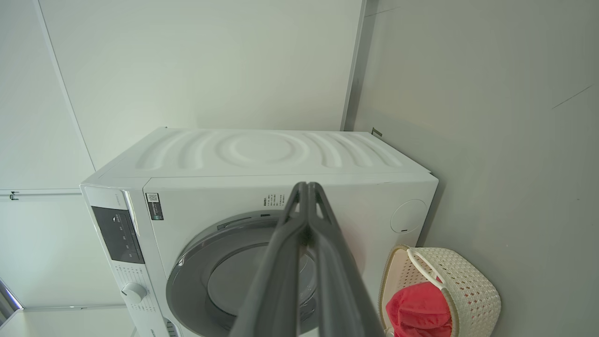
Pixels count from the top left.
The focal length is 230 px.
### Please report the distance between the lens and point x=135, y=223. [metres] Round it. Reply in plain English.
The estimated depth of point x=135, y=223 from the camera is 0.33 metres.

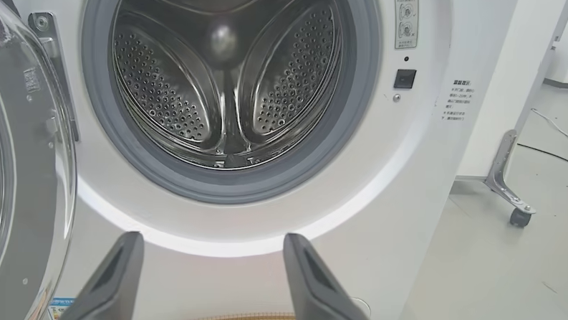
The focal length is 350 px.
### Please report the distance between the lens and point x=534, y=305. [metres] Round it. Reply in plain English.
The estimated depth of point x=534, y=305 from the camera is 0.79 metres.

